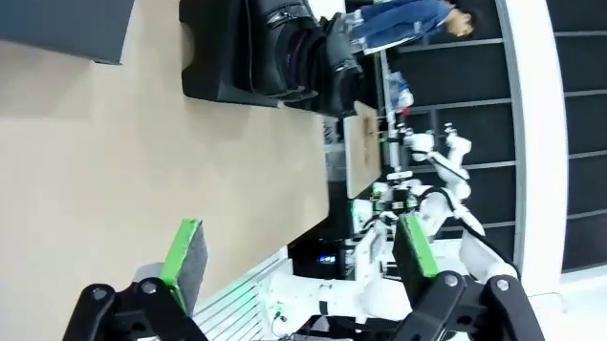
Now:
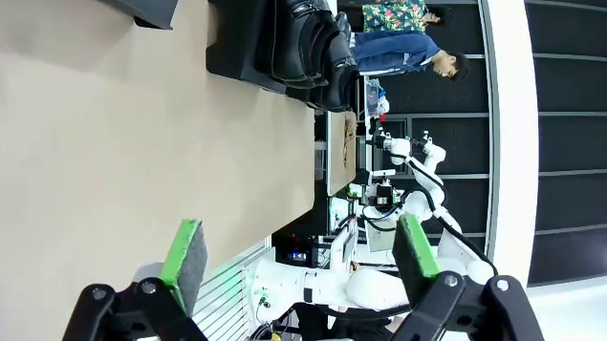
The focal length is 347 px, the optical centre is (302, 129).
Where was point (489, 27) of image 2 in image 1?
[505, 9]
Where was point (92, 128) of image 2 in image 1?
[56, 173]
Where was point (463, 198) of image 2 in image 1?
[491, 187]
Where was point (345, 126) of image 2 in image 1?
[364, 125]
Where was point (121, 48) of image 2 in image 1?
[81, 87]
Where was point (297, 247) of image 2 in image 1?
[325, 251]
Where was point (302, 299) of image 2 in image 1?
[318, 312]
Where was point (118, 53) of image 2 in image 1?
[77, 93]
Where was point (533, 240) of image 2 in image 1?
[566, 224]
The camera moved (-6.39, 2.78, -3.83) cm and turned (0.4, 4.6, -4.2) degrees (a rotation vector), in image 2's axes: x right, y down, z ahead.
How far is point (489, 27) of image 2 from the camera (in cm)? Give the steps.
Match in image 1: (505, 9)
Lens distortion: too large to triangulate
Depth ≈ 416.1 cm
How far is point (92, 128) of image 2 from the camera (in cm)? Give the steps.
Match in image 1: (56, 173)
Lens distortion: too large to triangulate
Depth ≈ 30.7 cm
